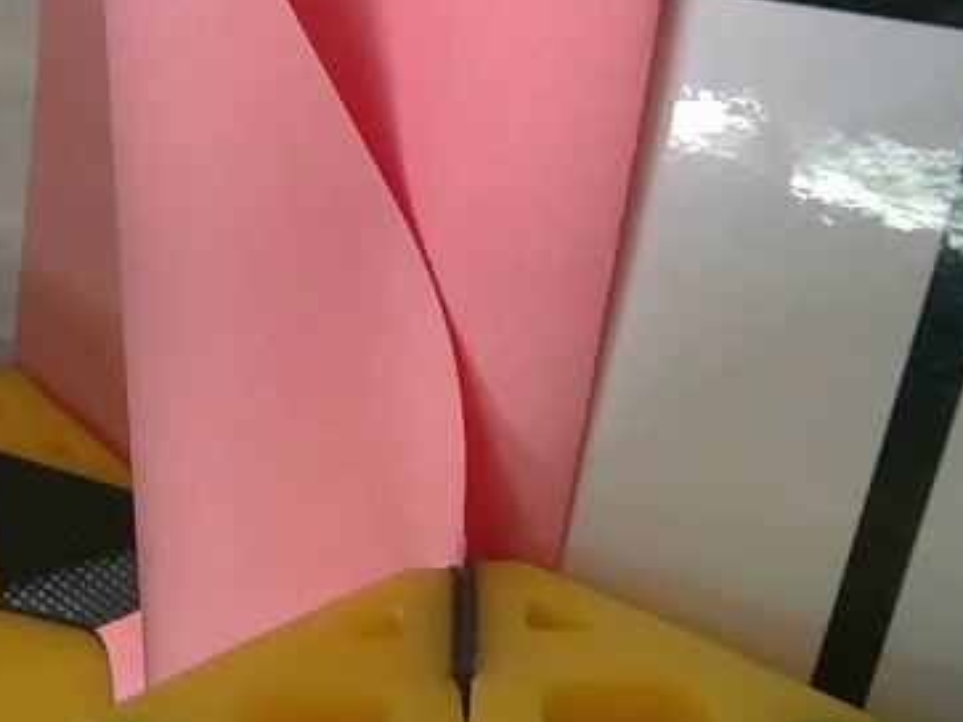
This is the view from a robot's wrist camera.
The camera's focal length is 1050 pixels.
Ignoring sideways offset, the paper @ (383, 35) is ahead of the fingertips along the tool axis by 0.03 m.
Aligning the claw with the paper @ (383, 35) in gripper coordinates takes 0.01 m to the left and 0.05 m up.
